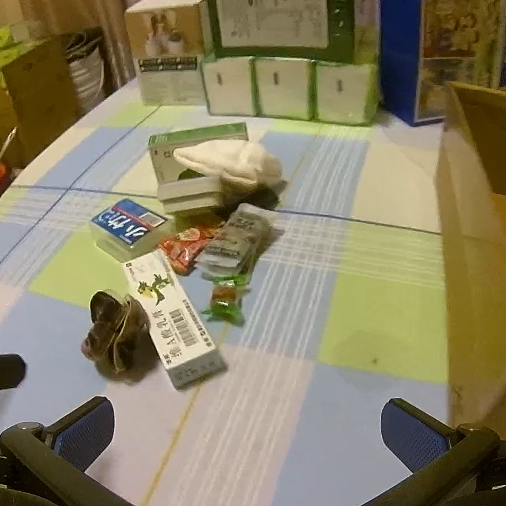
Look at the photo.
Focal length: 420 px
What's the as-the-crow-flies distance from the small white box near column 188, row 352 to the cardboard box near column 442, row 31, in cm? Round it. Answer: 52 cm
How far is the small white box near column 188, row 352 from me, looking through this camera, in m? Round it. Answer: 0.29 m
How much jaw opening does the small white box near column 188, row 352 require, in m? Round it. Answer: 0.04 m
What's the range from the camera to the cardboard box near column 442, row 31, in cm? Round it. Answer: 42 cm
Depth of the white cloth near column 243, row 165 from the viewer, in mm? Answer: 392 mm
